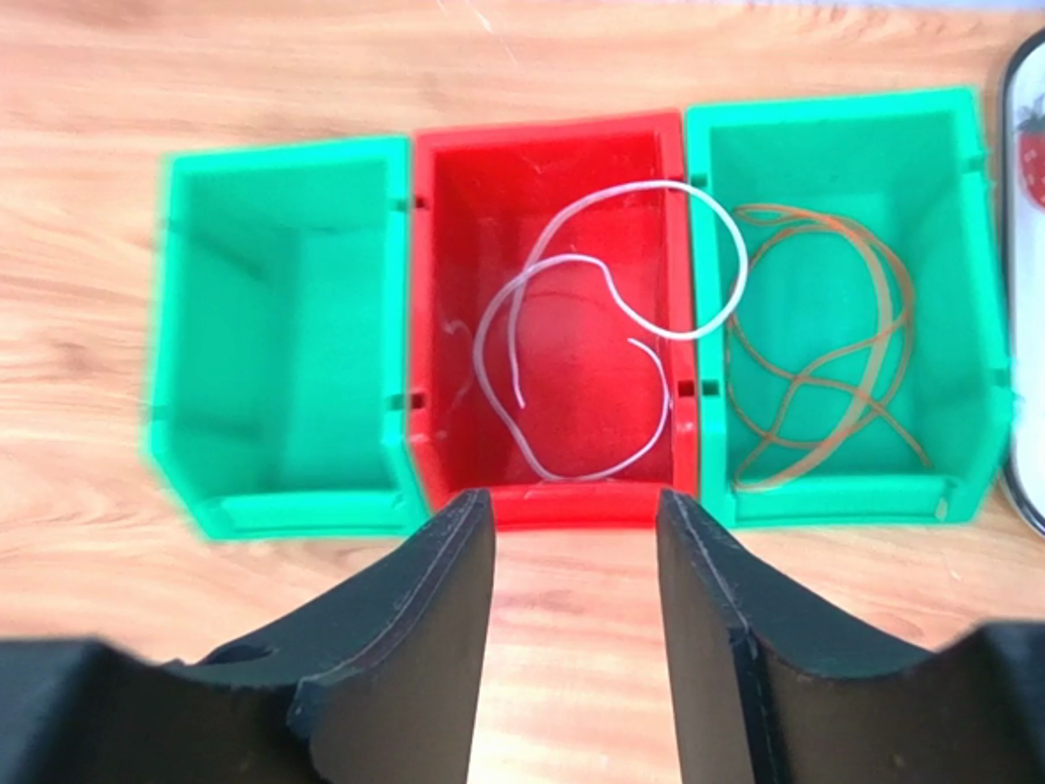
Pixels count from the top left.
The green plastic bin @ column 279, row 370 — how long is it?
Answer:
About 0.182 m
